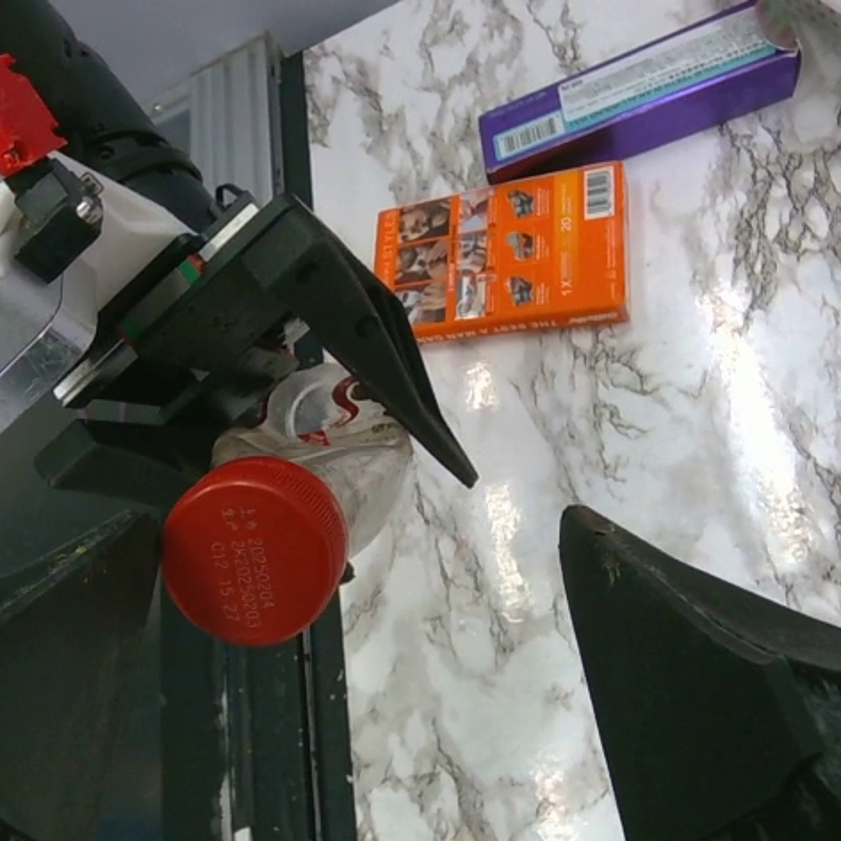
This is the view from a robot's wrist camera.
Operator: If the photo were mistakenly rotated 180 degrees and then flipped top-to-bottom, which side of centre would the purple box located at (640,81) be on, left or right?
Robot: left
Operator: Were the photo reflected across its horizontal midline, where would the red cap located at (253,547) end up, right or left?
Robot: left
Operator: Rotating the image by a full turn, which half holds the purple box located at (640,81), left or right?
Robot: right
